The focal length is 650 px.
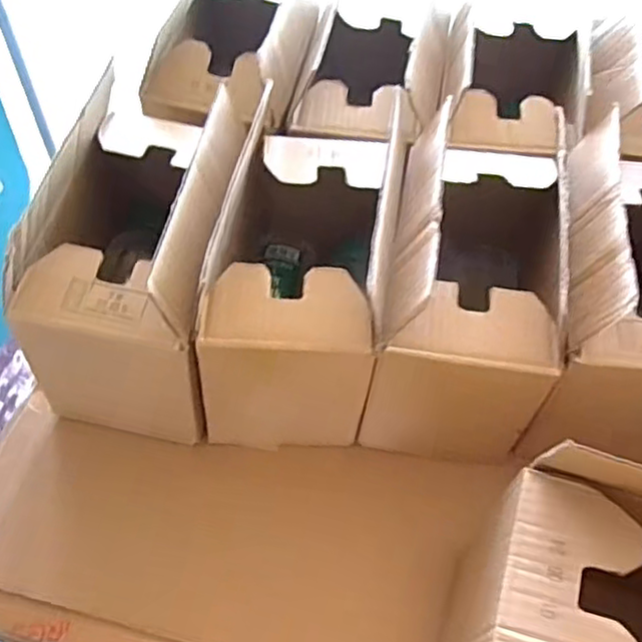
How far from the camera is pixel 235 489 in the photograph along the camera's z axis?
1.868 feet

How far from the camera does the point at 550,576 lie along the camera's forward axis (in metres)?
0.36

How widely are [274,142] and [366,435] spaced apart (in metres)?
0.27

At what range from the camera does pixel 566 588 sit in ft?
1.15

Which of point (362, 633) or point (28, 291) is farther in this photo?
point (362, 633)

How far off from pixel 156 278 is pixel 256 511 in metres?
0.25

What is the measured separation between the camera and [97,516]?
1.726 feet

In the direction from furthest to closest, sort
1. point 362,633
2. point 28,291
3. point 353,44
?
point 353,44 → point 362,633 → point 28,291

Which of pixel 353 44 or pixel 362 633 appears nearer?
pixel 362 633

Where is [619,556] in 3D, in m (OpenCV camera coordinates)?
(0.160, 0.126, 0.352)

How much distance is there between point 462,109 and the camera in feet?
2.01

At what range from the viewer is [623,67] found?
0.59 m

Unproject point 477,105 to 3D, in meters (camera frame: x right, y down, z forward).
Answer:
(0.147, -0.202, 0.613)

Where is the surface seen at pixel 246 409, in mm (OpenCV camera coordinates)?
(-62, 74, 546)

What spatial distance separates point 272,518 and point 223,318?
200 millimetres

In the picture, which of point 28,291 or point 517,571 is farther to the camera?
point 28,291

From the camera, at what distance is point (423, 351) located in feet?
1.53

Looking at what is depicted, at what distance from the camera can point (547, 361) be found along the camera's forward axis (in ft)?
1.52

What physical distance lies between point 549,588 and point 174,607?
0.992 ft

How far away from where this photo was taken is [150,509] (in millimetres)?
543

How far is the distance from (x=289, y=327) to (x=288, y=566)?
21.6 centimetres

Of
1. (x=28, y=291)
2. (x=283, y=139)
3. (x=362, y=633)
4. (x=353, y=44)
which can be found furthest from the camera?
(x=353, y=44)

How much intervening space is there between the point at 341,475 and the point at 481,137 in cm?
33.3
